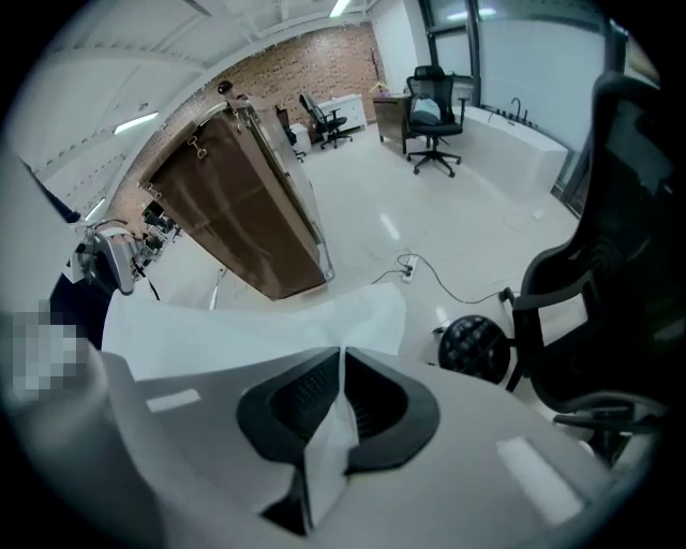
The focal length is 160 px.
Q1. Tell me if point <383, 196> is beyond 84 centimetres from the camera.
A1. Yes

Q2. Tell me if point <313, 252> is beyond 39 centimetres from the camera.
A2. Yes

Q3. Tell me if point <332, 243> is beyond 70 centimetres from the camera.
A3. Yes

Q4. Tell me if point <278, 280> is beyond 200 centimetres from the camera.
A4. No

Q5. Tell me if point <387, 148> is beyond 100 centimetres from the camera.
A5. Yes

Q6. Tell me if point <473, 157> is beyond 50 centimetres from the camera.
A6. Yes

